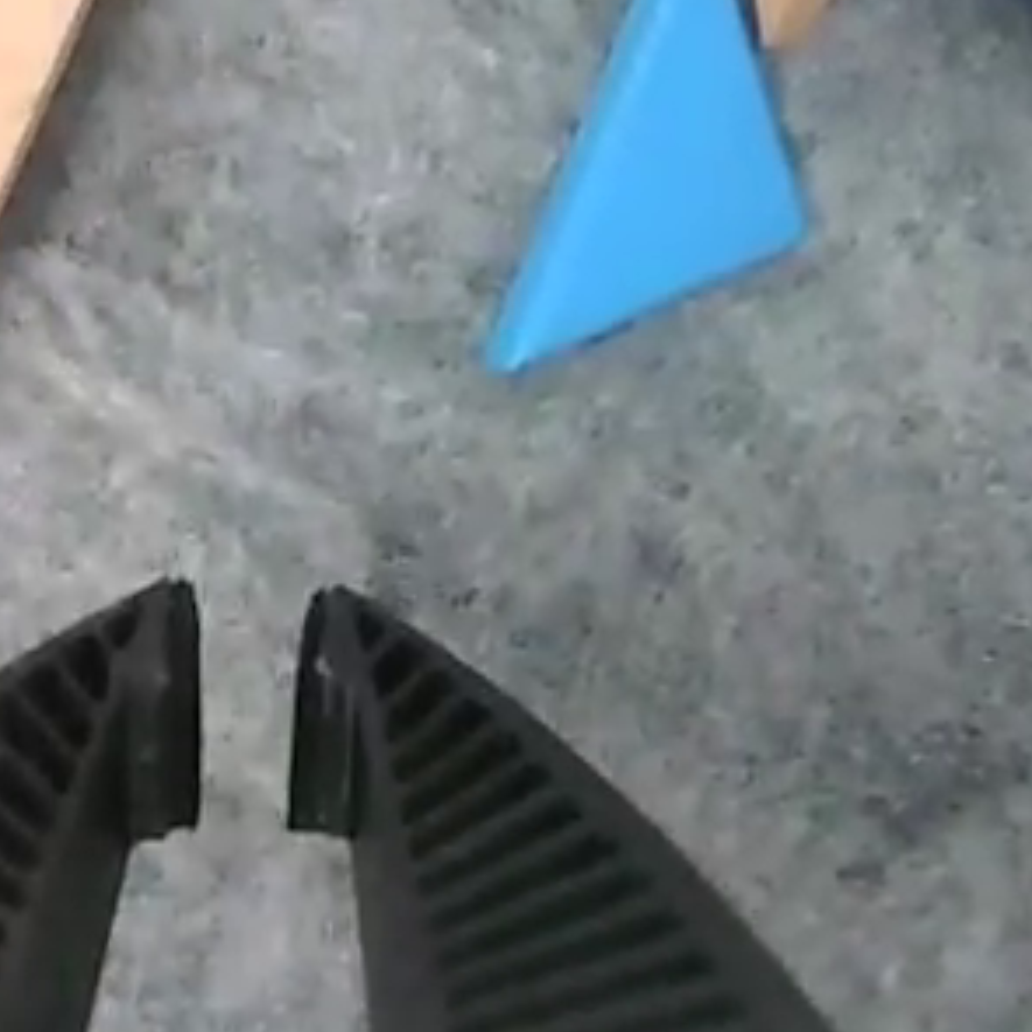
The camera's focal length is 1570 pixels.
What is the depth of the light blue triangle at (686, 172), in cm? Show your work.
Actual size ≈ 2.4 cm
Edges: (578, 128), (804, 221)
Size in the image = √((804 - 578)² + (221 - 128)²) = 244 px
Depth = focal length × actual size / size in the image = 1570 × 2.4 / 244 = 15.4 cm
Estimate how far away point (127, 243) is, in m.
0.16
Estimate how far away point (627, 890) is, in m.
0.10
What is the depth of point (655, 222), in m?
0.15
